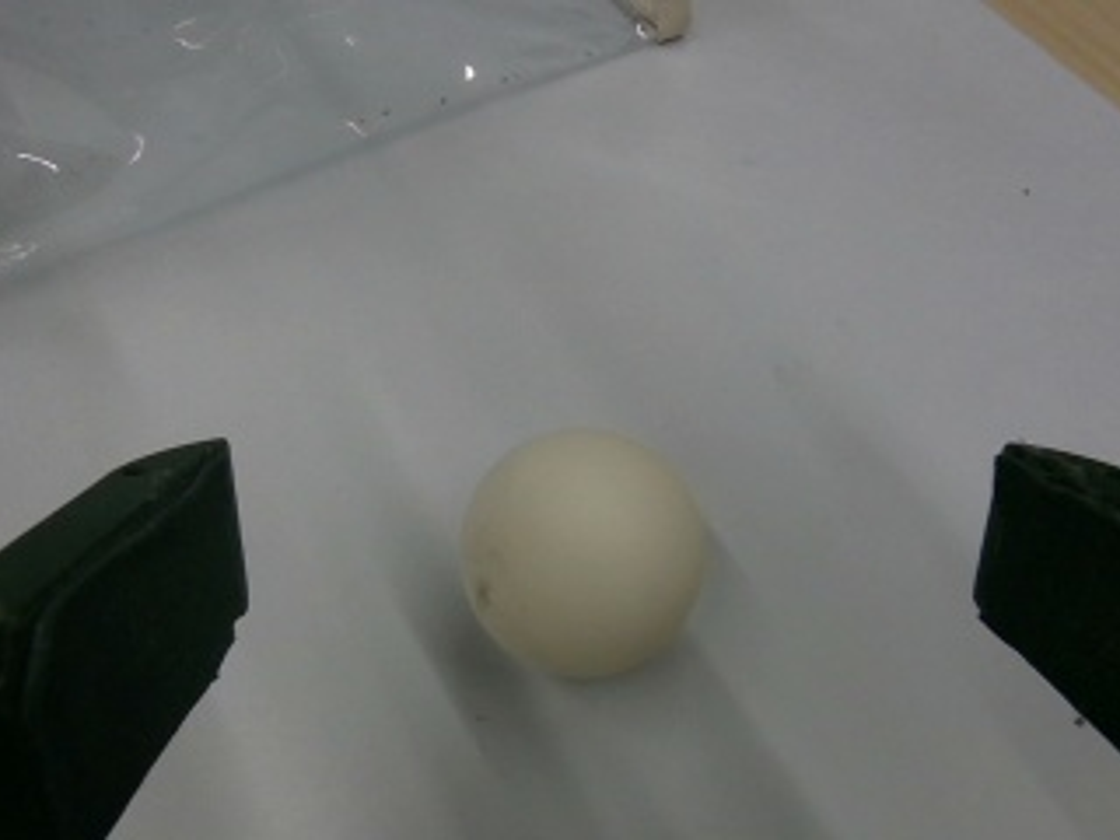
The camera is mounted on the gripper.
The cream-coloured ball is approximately 3.7 cm in width.
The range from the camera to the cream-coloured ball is 10.8 cm.
